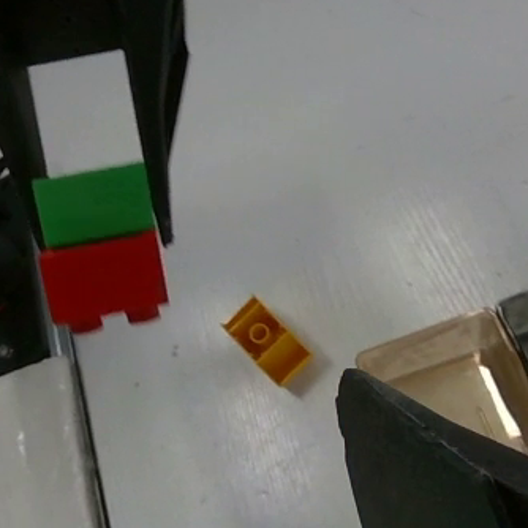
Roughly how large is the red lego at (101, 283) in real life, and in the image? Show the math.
Real size ≈ 3.2 cm
Edges: (46, 294), (161, 273)
Size in pixels = √((161 - 46)² + (294 - 273)²) = 117 px
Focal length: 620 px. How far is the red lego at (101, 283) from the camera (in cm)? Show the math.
Distance from the camera = focal length × real size / size in pixels = 620 × 3.2 / 117 = 17.0 cm
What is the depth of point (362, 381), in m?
0.131
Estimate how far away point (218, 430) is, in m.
0.454
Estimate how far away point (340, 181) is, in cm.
47.8
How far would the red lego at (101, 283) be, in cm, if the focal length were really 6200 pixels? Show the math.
Distance from the camera = focal length × real size / size in pixels = 6200 × 3.2 / 117 = 169.6 cm
